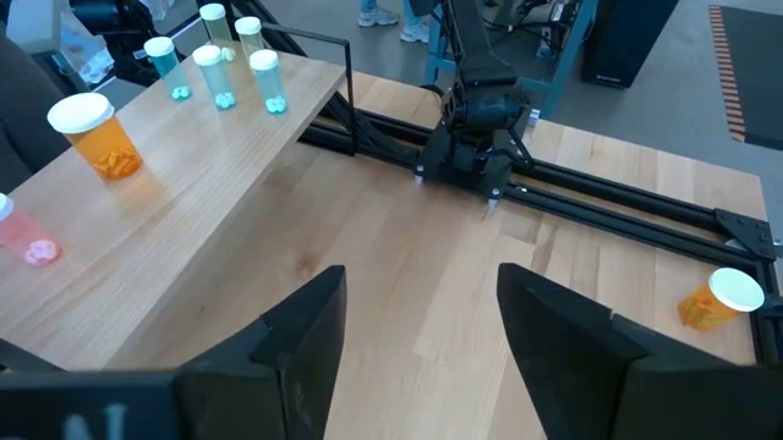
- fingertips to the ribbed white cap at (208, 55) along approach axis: 33 cm
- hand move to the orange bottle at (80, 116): left: 26 cm, up: 2 cm, forward: 23 cm
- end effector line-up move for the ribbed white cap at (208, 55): left: 19 cm, up: 7 cm
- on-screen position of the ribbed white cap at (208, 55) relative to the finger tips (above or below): above
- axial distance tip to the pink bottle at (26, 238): 17 cm
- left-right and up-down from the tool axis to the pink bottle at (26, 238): left: 28 cm, down: 6 cm
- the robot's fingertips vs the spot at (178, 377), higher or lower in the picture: higher
